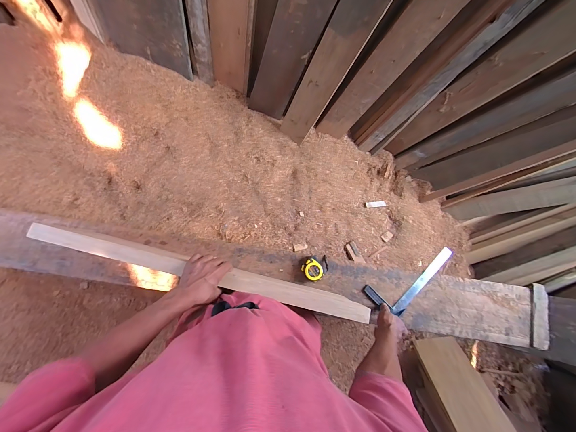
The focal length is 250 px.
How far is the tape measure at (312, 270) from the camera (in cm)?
76.7
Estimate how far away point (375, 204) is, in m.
1.056
